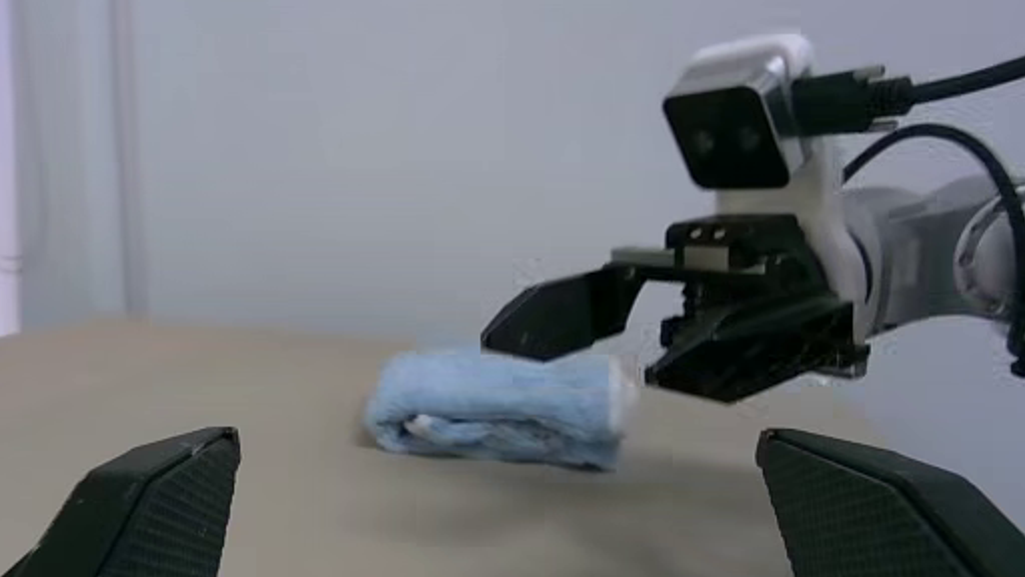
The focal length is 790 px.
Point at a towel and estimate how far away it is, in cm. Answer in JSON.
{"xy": [441, 405], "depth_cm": 44.1}
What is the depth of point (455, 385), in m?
0.446
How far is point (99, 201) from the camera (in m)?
0.865
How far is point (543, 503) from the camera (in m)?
0.396
